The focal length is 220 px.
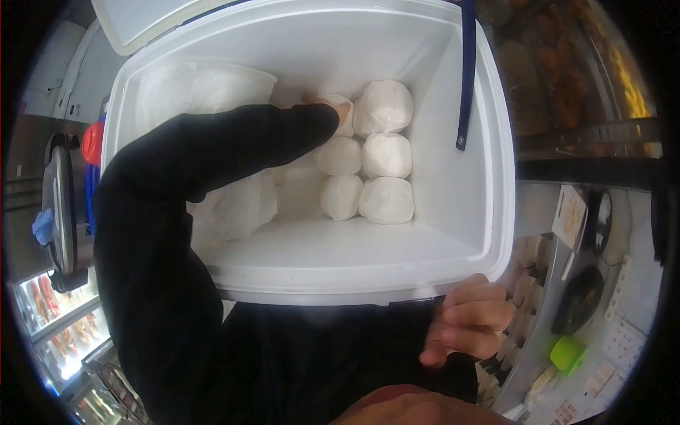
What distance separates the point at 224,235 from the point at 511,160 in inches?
13.20

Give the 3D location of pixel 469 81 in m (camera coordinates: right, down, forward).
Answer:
(0.132, -0.131, 0.160)

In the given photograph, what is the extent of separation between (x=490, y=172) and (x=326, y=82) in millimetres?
298

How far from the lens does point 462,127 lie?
0.637ft

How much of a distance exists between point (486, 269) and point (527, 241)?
134.6 centimetres

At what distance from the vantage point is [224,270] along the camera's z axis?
0.599ft

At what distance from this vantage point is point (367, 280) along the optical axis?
0.576 feet

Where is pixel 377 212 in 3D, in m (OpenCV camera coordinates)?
(0.063, 0.001, 0.337)

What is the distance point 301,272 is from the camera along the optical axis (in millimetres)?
184

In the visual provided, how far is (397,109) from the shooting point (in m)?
0.305

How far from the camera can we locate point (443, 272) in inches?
6.75

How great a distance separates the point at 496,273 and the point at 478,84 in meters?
0.190

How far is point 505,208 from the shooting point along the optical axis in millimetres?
161

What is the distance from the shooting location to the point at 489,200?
0.575 feet

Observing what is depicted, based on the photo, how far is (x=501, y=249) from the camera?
6.50 inches

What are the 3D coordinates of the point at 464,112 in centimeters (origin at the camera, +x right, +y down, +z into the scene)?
(13.3, -10.5, 18.4)

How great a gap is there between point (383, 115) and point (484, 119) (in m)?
0.172
